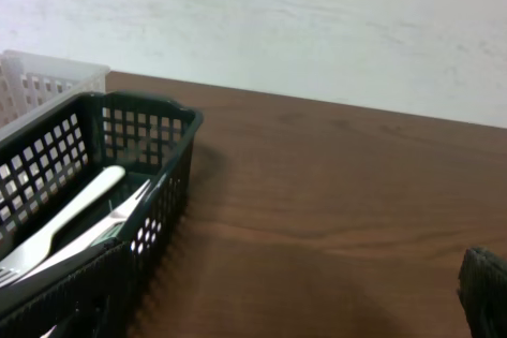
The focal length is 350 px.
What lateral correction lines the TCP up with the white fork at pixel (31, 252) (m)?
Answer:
The lateral shift required before the jaws line up with the white fork at pixel (31, 252) is 0.205 meters to the left.
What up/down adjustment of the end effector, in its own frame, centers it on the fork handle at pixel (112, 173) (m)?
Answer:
The TCP, moving up or down in gripper coordinates to center on the fork handle at pixel (112, 173), needs to go 0.105 meters down.
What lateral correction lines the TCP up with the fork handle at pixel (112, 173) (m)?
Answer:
Taken left-right from the claw, the fork handle at pixel (112, 173) is located 0.189 meters to the left.
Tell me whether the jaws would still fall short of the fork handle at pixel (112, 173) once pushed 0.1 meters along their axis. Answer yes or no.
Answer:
Yes.
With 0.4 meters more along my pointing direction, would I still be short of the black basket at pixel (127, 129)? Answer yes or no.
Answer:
No.
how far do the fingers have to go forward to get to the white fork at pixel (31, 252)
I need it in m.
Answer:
The forward distance from the fingertips along the tool axis to the white fork at pixel (31, 252) is 0.135 meters.
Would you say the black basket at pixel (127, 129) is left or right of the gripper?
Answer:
The side of the gripper that the black basket at pixel (127, 129) is on is the left.
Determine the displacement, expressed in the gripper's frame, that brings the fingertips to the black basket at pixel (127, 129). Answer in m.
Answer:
The hand-frame displacement from the fingertips to the black basket at pixel (127, 129) is 0.177 meters to the left, 0.066 meters down and 0.263 meters forward.
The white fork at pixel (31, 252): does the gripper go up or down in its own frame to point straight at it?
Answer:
To aim directly at the white fork at pixel (31, 252), the end effector must shift, in its own frame, down.
